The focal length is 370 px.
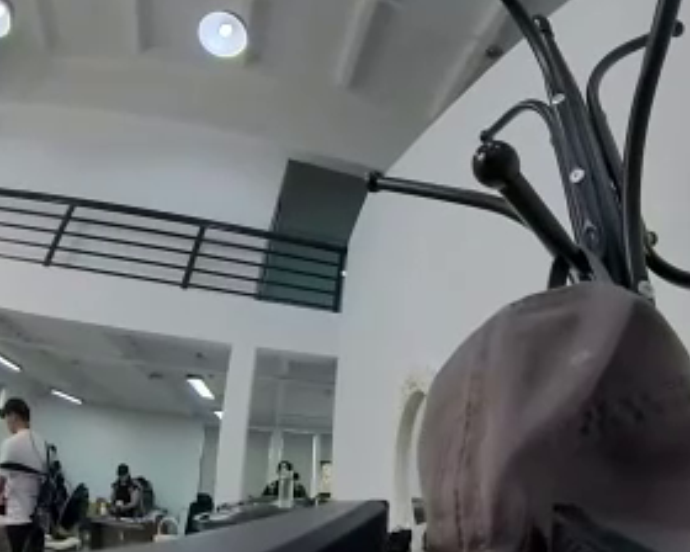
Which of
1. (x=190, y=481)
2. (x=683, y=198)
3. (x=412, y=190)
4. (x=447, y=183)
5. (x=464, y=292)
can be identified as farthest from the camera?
(x=190, y=481)

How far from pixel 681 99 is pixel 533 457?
2.212 feet

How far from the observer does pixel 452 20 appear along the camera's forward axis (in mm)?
4250

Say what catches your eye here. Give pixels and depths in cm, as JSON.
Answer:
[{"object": "cap", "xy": [565, 466], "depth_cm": 8.4}]

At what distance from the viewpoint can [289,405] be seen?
5435 millimetres

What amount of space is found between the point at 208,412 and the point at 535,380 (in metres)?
7.056

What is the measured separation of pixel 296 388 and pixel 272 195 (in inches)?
94.45

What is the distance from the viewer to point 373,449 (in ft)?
5.998

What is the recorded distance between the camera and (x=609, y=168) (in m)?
0.228

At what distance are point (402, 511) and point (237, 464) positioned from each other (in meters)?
2.315

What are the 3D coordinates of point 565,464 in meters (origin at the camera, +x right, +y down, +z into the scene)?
(0.060, 0.054, 0.084)

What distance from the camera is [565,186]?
244 mm

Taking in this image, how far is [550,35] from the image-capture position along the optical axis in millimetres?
316

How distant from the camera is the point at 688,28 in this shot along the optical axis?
16.35 inches

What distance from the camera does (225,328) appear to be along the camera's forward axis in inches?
146.09

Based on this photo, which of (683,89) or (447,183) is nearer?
(683,89)

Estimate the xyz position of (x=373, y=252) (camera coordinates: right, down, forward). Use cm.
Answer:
(20.5, -17.6, 281.6)

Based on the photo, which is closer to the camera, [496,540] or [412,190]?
[496,540]
